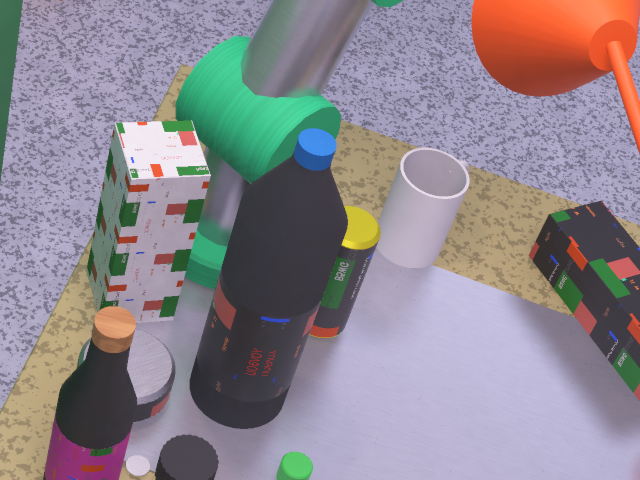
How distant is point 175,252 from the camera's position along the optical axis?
1336 millimetres

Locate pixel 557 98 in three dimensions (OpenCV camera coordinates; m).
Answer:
(0.491, -0.293, 3.139)

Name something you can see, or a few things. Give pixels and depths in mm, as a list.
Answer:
- coin (137, 466): 1287 mm
- bottle (96, 406): 1128 mm

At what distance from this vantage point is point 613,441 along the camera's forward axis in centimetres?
143.6

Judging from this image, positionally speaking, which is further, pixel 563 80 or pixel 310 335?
pixel 310 335

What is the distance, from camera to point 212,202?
1.409 m

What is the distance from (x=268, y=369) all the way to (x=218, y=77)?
0.262m

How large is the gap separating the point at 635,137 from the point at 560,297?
1.565 feet

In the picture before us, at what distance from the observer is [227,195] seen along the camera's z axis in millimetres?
1394

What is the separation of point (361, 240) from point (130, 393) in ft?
0.963

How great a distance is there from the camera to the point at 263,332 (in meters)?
1.247

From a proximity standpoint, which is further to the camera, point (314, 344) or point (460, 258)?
point (460, 258)

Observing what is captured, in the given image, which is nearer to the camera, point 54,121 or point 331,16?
point 331,16

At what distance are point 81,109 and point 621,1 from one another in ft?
5.818

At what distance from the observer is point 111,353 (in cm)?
109.7

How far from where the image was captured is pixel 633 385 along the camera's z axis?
1.481 metres

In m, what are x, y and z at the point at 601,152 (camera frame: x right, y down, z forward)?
(0.566, -0.176, 3.052)

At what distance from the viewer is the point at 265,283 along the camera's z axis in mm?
1207
